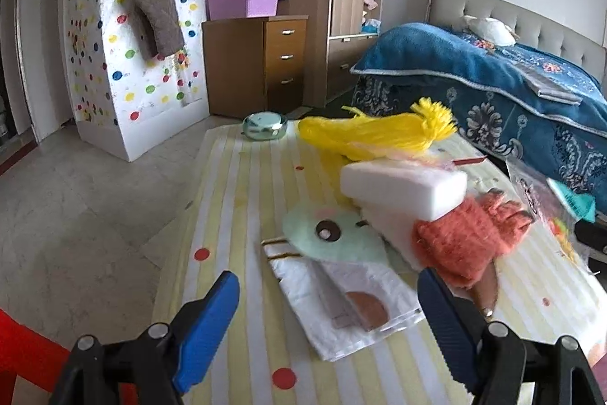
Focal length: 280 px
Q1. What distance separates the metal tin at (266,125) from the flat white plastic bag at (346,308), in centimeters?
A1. approx. 27.1 cm

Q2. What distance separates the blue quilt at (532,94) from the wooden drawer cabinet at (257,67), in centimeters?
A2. approx. 113.1 cm

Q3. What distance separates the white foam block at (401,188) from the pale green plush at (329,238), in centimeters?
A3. approx. 6.6 cm

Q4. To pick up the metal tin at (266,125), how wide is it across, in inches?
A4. approx. 2.4 in

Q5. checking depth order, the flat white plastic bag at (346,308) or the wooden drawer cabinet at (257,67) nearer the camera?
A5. the flat white plastic bag

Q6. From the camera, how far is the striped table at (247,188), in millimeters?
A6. approx. 277 mm

